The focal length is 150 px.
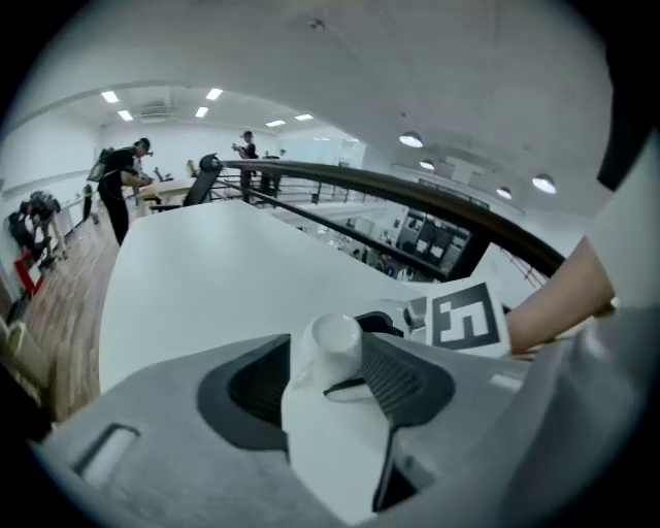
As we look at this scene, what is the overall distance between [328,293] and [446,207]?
1.222ft

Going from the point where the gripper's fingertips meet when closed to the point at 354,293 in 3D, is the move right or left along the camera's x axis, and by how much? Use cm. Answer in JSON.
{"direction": "right", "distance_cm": 4.5}

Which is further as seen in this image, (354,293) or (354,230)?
(354,230)

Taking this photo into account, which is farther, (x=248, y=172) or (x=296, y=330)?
(x=248, y=172)

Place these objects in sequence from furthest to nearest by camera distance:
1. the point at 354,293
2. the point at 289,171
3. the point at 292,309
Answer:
the point at 289,171 → the point at 354,293 → the point at 292,309

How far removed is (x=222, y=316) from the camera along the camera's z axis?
222 mm

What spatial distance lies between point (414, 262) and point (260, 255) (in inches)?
18.12

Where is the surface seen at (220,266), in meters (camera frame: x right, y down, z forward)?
(-0.256, 0.013, 0.322)

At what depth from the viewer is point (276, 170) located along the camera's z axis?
0.733 meters

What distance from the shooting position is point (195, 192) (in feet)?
3.611

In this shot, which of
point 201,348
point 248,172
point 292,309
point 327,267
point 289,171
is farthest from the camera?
point 248,172

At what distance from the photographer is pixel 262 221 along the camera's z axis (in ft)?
1.964

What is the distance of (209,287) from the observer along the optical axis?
0.265 m

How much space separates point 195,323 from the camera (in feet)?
0.641

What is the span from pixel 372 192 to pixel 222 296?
49.8 cm

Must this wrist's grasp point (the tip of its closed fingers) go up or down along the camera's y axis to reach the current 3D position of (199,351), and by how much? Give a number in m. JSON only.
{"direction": "down", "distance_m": 0.073}

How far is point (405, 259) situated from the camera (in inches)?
18.93

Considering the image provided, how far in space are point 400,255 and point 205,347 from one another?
538mm

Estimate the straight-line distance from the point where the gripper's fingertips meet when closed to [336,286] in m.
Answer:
0.228

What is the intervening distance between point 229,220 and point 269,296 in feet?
1.534

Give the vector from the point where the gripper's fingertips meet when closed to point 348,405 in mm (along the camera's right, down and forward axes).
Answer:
(14, 118, 35)

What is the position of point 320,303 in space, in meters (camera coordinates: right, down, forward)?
(-0.018, 0.080, 0.288)

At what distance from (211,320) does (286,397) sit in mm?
167

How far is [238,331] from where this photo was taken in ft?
0.678

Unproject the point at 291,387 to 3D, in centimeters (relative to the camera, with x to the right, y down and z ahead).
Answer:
(-4.7, 15.5, 15.8)

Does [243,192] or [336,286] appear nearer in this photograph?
[336,286]

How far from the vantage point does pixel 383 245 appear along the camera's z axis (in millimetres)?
519
